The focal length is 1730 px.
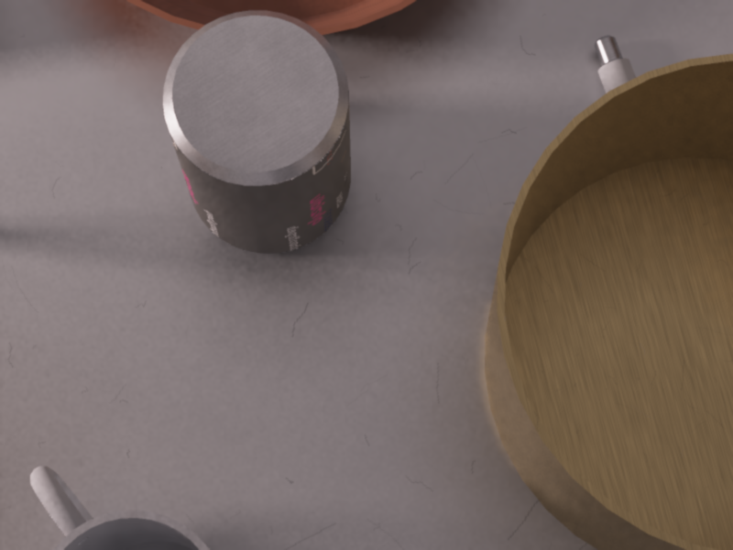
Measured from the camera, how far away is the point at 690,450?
755mm

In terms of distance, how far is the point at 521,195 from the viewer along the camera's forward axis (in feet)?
2.192

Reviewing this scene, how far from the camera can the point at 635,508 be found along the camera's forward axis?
29.47 inches

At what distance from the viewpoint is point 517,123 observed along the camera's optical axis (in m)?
0.797

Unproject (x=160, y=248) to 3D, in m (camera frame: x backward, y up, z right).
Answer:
(-0.782, 0.012, -0.093)

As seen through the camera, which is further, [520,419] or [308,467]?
[308,467]

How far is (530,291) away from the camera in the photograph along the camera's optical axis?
0.773 meters

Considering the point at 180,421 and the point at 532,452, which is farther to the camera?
the point at 180,421

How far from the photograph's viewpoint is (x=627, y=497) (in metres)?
0.750

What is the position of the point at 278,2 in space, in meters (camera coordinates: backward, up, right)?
(-0.808, 0.127, -0.041)

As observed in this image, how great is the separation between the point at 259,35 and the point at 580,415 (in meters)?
0.219

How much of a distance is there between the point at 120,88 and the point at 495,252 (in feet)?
0.621

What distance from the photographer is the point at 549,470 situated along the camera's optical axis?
0.675m

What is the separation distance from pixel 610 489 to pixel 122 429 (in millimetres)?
215

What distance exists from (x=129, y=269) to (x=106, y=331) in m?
0.030

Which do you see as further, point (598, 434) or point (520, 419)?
point (598, 434)

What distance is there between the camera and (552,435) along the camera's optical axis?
0.757 meters
